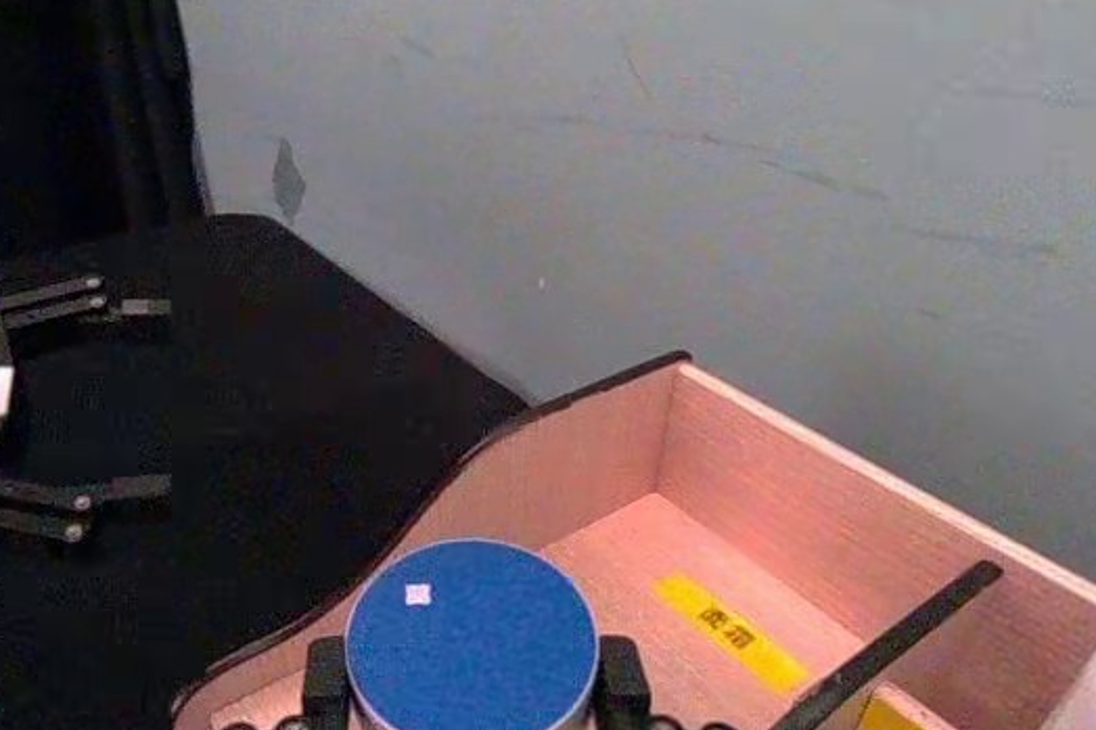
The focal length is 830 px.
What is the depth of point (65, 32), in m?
0.768
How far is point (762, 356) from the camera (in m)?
0.352
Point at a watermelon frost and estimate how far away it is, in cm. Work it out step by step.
Location: (471, 651)
Edge pixels: (354, 692), (596, 644)
Size in the image = sqrt((596 - 354)^2 + (692 - 644)^2) = 247 px
True size ≈ 4.4 cm
Depth = focal length * true size / size in the image = 830 * 4.4 / 247 = 14.8 cm
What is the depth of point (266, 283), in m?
0.655
